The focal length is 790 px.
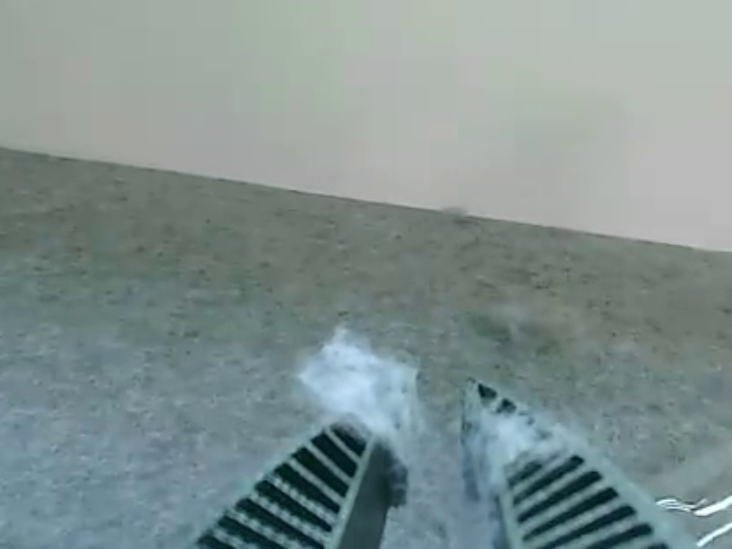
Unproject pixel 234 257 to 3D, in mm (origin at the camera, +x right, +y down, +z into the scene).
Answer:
(-65, -8, 406)

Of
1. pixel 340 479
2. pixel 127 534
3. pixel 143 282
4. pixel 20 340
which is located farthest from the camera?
pixel 143 282

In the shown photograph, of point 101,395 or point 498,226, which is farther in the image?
point 498,226

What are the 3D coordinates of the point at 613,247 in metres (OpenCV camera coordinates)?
(0.145, -0.016, 0.456)

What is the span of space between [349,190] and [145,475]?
0.768 feet

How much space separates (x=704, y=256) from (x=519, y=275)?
0.123 meters

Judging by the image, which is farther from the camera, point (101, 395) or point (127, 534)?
point (101, 395)

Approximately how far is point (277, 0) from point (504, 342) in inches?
8.30

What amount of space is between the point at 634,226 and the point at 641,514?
38.6cm

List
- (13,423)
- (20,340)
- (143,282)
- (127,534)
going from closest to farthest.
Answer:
1. (127,534)
2. (13,423)
3. (20,340)
4. (143,282)

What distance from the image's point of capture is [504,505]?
0.103 m

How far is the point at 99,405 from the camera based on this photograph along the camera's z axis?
307 mm

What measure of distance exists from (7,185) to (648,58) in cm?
34.6

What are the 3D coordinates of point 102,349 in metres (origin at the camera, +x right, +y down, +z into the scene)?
(-0.107, 0.031, 0.335)

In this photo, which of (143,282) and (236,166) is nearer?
(143,282)

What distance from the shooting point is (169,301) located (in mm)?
368

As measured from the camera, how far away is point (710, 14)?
1.275ft

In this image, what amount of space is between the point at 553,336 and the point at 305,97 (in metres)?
0.190

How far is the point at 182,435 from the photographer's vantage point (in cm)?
29.9

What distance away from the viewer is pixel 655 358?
1.202 ft

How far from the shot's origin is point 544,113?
428 millimetres

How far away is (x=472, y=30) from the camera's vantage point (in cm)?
41.0

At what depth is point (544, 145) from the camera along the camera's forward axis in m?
0.438
